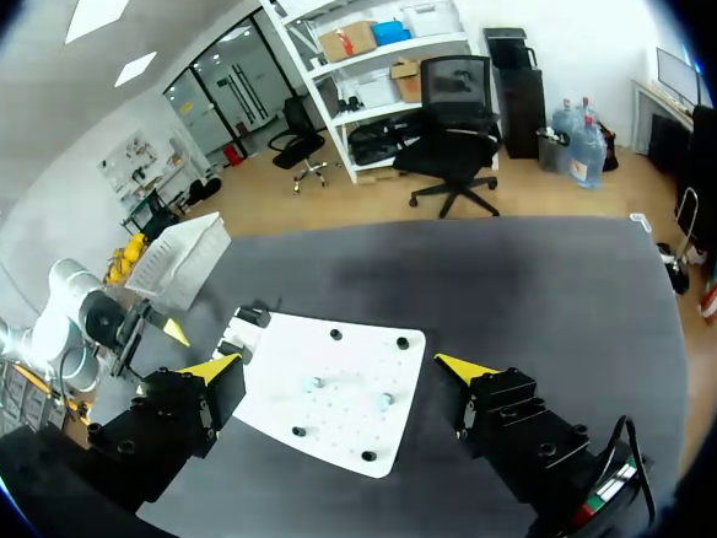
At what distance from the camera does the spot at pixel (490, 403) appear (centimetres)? Around 6.7 centimetres.
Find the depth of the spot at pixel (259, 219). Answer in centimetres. About 230.0 centimetres from the camera.
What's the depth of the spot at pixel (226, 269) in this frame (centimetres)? Looks like 50.5 centimetres.
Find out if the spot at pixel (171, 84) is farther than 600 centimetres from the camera No
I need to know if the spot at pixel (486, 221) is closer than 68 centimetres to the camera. Yes
